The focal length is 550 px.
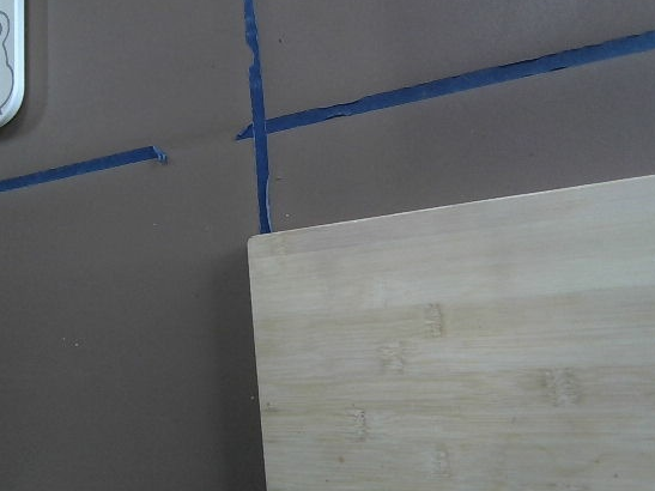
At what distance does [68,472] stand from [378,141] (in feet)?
1.12

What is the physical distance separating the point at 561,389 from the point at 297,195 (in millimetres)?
194

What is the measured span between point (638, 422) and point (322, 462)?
171 mm

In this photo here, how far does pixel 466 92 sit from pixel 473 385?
0.17 m

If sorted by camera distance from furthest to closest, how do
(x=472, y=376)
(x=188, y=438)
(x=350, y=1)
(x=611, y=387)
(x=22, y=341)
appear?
(x=22, y=341) > (x=188, y=438) > (x=350, y=1) > (x=472, y=376) > (x=611, y=387)

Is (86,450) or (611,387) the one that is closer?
(611,387)

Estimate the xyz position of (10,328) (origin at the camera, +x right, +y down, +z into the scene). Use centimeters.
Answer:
(-26.3, 6.9, 45.7)

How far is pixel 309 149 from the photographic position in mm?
365

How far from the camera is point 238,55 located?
390 mm

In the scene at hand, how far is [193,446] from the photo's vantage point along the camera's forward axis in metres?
0.39

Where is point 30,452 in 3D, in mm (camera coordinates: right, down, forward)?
(-236, 164, 441)

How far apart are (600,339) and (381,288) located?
11.7 cm

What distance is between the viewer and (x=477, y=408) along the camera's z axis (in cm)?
30.0

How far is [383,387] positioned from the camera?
0.32 meters

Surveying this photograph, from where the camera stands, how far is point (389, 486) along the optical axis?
315 mm

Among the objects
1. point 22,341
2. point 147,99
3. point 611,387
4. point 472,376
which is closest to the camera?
point 611,387

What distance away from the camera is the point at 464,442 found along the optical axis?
11.87 inches

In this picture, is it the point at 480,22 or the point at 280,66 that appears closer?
the point at 480,22

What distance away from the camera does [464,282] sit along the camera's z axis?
307 millimetres

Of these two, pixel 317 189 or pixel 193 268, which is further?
pixel 193 268

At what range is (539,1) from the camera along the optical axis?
316 mm

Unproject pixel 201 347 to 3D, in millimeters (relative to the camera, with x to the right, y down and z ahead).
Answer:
(-88, 71, 387)

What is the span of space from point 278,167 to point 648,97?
0.22m
